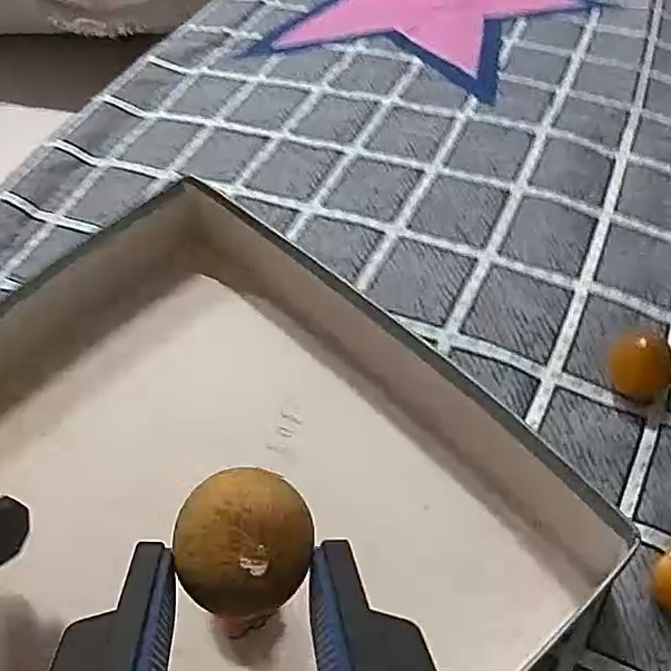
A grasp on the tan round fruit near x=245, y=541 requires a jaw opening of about 1.0 in.
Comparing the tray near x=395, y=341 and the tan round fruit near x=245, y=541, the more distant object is the tray.
